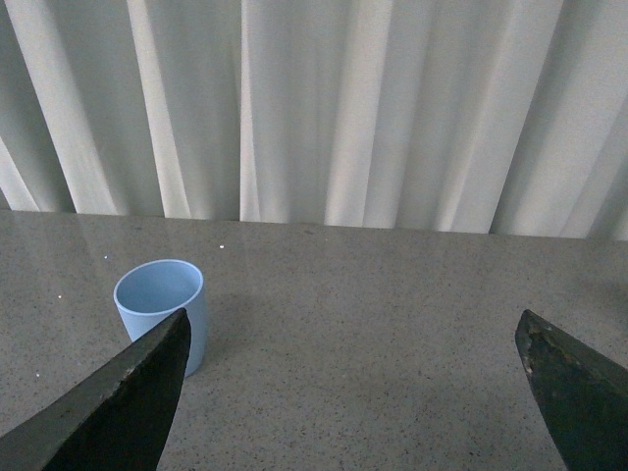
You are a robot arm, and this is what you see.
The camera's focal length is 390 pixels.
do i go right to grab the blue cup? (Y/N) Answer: N
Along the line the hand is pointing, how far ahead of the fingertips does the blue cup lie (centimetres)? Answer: 24.9 centimetres
